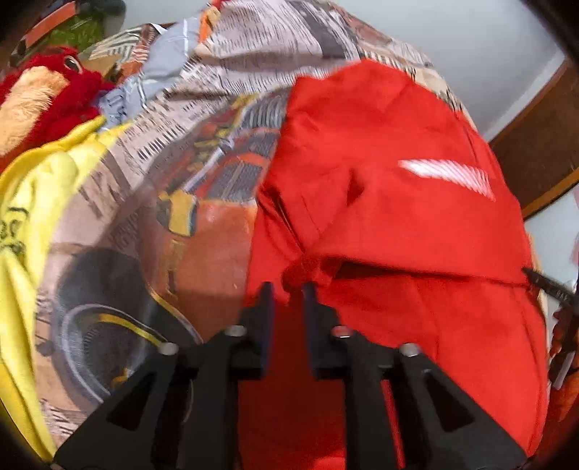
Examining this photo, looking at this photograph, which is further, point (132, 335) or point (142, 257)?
point (142, 257)

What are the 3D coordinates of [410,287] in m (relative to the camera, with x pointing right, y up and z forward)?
(0.075, -0.033, 0.121)

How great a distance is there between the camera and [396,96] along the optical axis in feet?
0.743

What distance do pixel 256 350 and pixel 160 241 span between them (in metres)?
0.123

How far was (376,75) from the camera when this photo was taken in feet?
0.701

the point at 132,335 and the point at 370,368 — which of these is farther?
the point at 132,335

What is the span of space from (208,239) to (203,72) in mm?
235

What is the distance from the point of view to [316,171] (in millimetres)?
170

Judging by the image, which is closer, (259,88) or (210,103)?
(210,103)

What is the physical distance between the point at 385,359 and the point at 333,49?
405mm

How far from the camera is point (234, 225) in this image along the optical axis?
0.163 m

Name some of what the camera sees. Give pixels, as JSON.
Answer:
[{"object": "yellow garment", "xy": [32, 202]}, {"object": "red plush toy", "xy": [39, 94]}]

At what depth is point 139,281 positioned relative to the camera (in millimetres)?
119

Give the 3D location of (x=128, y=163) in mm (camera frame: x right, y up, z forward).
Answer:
(-143, 63, 151)

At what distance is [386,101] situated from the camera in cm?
22.3

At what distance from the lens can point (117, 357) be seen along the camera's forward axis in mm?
81

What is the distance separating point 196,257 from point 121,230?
0.197 ft

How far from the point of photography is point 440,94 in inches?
12.71
